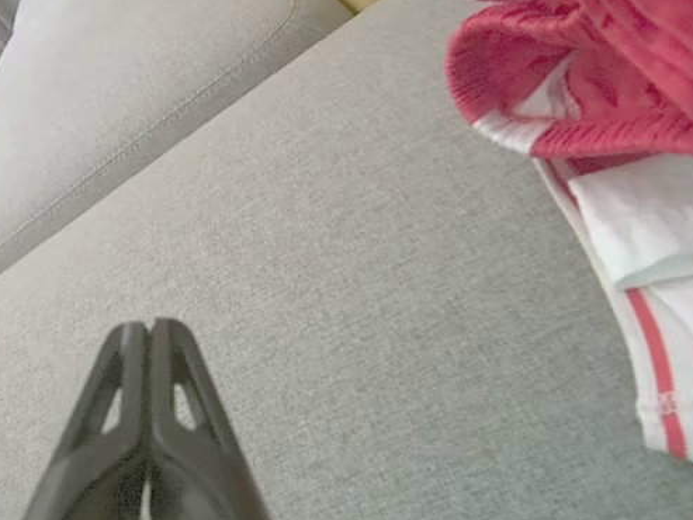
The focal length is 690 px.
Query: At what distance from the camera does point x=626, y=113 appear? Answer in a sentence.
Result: That's 212 mm.
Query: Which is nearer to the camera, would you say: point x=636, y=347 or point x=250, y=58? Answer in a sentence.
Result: That would be point x=636, y=347.
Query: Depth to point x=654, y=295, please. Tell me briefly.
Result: 207 mm, roughly.
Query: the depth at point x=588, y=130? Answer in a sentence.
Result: It's roughly 217 mm from the lens.
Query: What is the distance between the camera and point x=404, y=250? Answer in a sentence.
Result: It's about 268 mm away.
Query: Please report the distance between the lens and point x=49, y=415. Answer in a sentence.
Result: The camera is 302 mm from point x=49, y=415.
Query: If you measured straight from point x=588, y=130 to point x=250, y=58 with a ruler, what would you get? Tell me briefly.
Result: Roughly 474 mm in a straight line.
